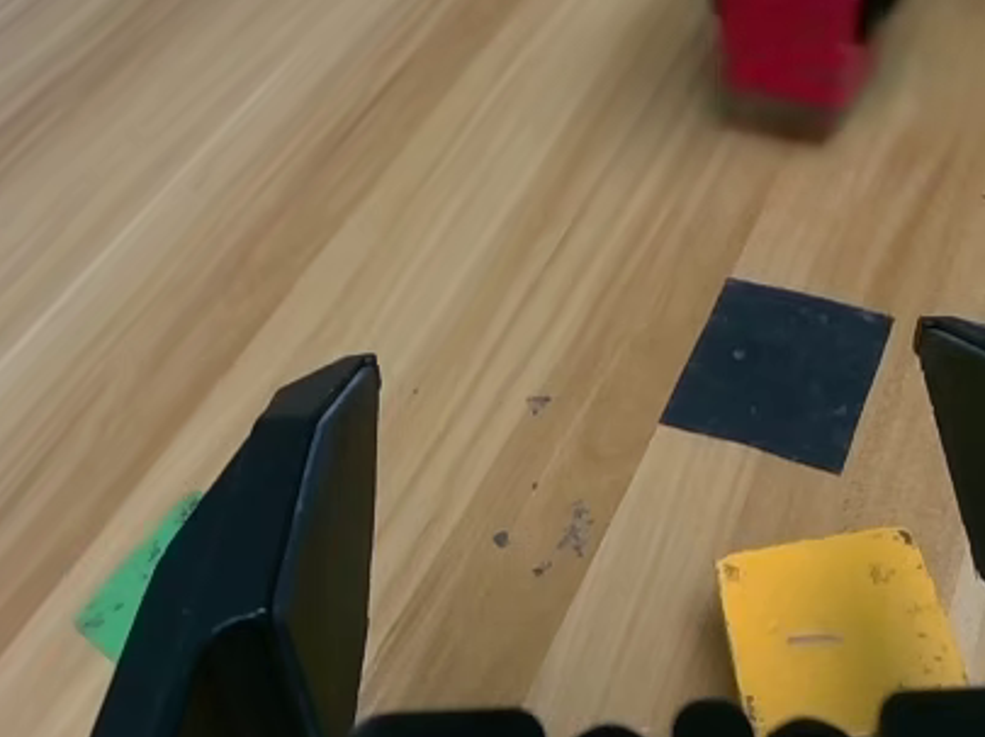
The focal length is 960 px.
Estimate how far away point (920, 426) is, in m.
0.248
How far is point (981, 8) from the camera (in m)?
0.343
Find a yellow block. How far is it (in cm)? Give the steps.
Pixel: (830, 626)
Opposite edges: (732, 660), (950, 621)
Size in pixels = √((950 − 732)² + (660 − 621)²) = 221 px
True size ≈ 4.1 cm
Depth = focal length × true size / size in pixels = 960 × 4.1 / 221 = 17.8 cm
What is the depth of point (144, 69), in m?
0.407
